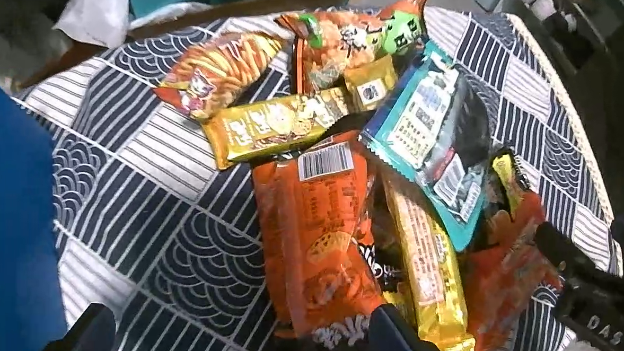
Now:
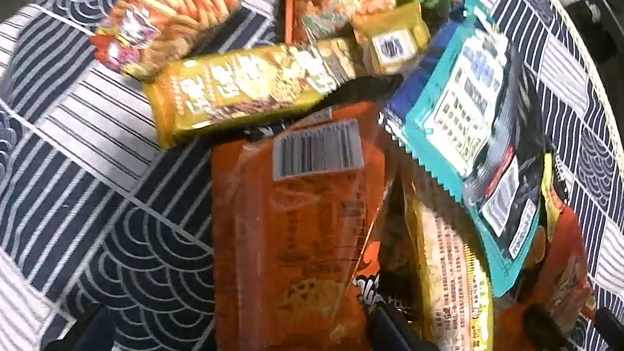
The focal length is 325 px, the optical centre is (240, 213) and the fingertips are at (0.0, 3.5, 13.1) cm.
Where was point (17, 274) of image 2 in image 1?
[102, 265]
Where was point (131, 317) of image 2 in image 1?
[198, 291]
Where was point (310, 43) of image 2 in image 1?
[316, 92]
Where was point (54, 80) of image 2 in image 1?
[127, 120]
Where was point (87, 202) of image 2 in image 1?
[161, 209]
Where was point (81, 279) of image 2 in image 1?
[159, 264]
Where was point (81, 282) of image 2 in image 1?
[159, 266]
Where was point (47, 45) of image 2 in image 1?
[117, 92]
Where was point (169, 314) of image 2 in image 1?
[226, 288]
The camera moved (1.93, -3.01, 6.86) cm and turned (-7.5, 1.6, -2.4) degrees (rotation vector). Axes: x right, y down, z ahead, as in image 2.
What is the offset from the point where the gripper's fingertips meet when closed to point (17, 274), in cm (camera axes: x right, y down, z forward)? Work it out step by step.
Match in image 1: (102, 265)
Lens distortion: too large to triangulate
Depth ≈ 15.0 cm
Right of the camera ≈ -12.6 cm
Down from the camera ≈ 3.5 cm
From the fingertips = (right, down, depth) - fingertips = (-12.6, 3.5, 15.0) - (0.0, 3.5, 13.1) = (-12.6, 0.0, 1.9) cm
Between the fingers? no
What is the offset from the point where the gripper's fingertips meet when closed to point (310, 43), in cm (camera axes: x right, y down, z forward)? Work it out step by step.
Match in image 1: (316, 92)
Lens distortion: too large to triangulate
Depth ≈ 15.7 cm
Right of the camera ≈ 3.8 cm
Down from the camera ≈ -9.3 cm
From the fingertips = (right, down, depth) - fingertips = (3.8, -9.3, 15.7) - (0.0, 3.5, 13.1) = (3.8, -12.8, 2.6) cm
Between the fingers? no
